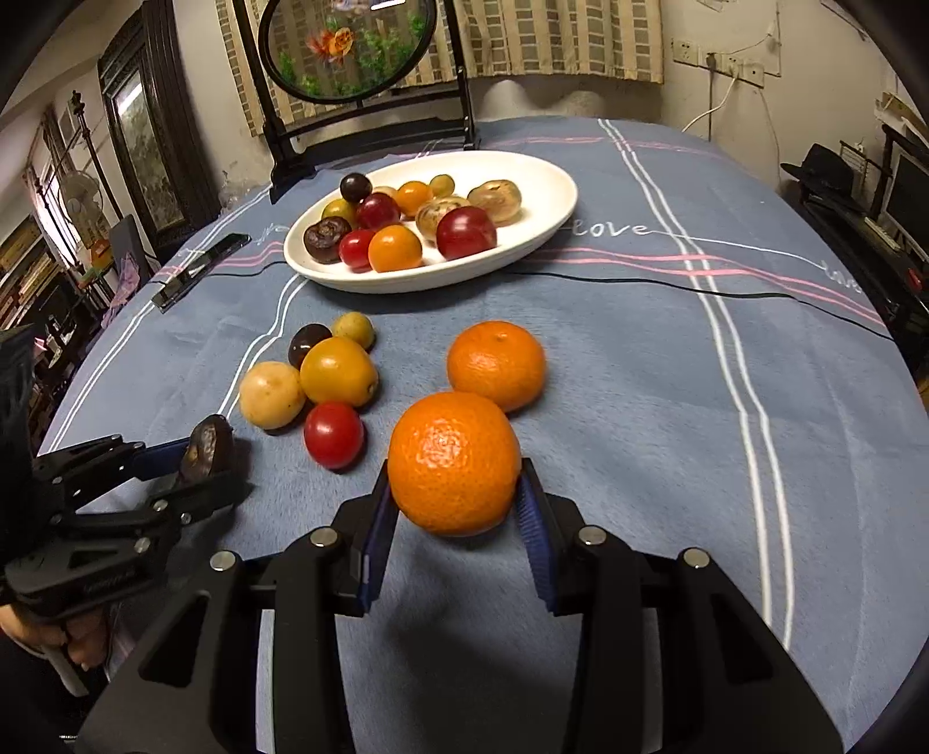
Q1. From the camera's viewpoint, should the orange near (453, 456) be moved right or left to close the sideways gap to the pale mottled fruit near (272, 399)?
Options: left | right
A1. left

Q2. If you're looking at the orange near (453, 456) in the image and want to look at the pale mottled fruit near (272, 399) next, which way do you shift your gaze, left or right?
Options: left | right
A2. left

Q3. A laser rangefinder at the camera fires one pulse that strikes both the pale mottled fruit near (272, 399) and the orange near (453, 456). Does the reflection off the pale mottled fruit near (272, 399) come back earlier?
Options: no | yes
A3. no

